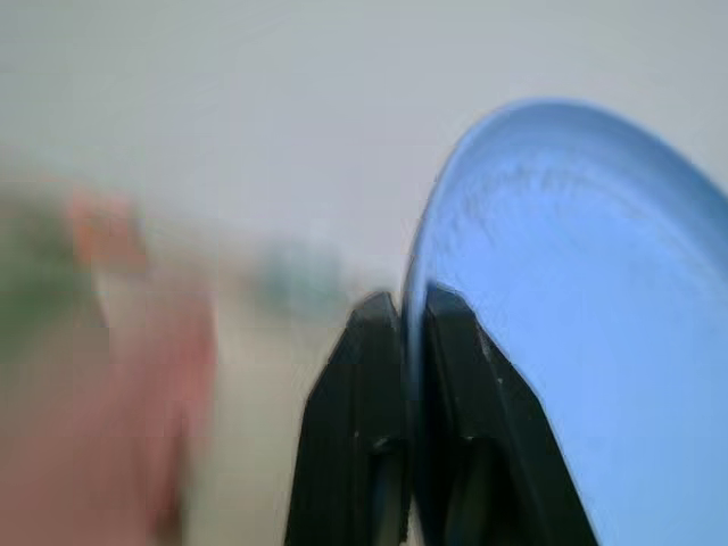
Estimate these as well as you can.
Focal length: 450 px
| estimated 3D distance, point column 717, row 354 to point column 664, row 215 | 0.059 m |
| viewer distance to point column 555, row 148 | 0.155 m |
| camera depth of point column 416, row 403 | 0.080 m |
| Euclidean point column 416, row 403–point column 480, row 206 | 0.072 m |
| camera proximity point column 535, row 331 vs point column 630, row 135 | Point column 535, row 331 |
